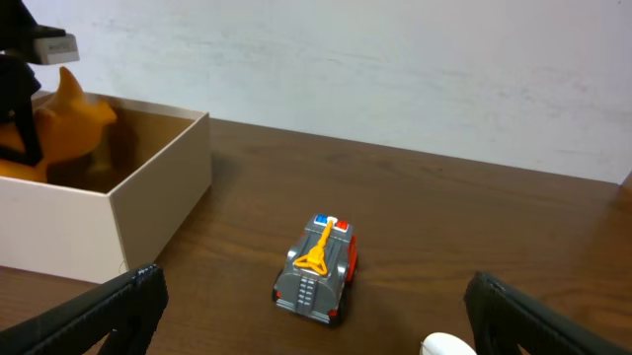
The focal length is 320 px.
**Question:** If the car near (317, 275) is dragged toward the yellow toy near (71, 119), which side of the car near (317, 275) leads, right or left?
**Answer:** left

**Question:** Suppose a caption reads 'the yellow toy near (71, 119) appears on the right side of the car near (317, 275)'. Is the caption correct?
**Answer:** no

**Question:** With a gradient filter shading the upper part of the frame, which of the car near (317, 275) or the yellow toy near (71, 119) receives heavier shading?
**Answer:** the yellow toy

